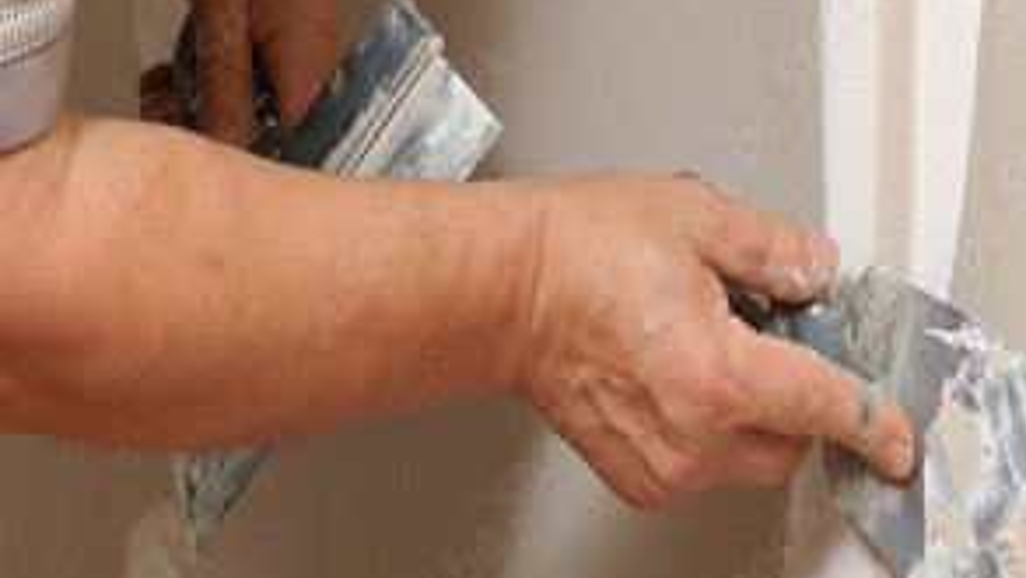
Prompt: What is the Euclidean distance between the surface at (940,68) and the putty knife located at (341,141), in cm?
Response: Roughly 25.3cm

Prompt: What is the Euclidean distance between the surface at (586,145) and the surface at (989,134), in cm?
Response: Roughly 24.7cm

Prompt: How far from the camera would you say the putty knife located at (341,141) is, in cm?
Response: Roughly 147.0cm

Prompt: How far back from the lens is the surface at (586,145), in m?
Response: Roughly 1.548m

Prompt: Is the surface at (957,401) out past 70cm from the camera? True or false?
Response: True

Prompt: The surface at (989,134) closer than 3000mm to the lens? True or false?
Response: True

